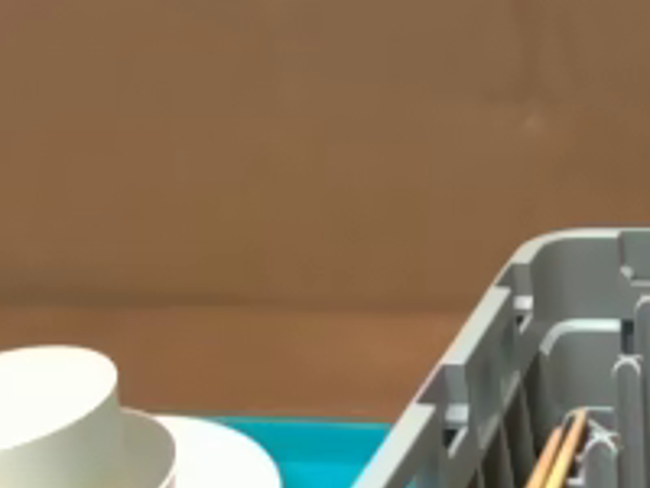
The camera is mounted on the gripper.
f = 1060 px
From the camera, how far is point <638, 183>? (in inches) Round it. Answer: roughly 23 in
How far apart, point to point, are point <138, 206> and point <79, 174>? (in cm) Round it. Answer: roughly 4 cm
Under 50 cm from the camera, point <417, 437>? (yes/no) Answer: yes
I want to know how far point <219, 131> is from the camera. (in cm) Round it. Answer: roughly 68 cm
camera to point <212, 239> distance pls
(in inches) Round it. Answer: roughly 28 in
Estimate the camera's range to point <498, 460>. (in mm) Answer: roughly 390 mm
